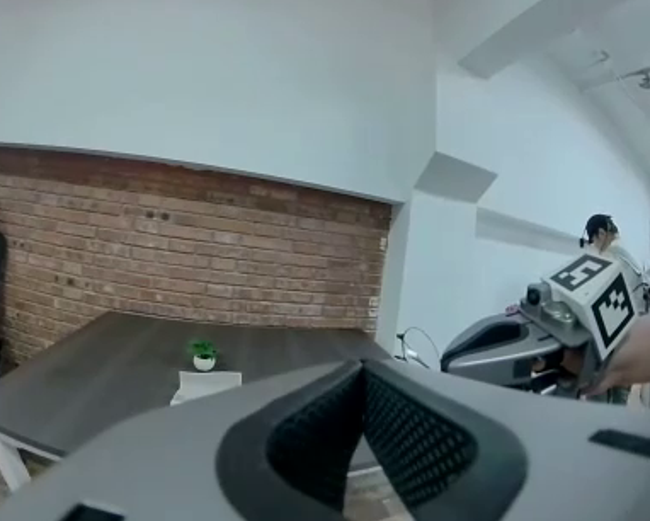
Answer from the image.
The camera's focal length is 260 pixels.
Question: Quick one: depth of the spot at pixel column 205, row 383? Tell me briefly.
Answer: 63.2 cm from the camera.

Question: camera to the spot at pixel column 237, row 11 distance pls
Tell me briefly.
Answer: 87.5 cm, roughly.

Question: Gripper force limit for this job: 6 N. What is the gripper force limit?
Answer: The gripper force limit is 6 N.

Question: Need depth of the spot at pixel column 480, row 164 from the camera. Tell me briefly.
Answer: I'd estimate 99.9 cm.

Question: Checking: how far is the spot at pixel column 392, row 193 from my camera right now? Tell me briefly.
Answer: Approximately 113.7 cm.

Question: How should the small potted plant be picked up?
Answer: Grip it gently by its pot and keep it level, so the leaves aren't crushed.

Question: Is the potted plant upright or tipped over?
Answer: Upright

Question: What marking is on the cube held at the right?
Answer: It has black and white square marker patterns on its faces.

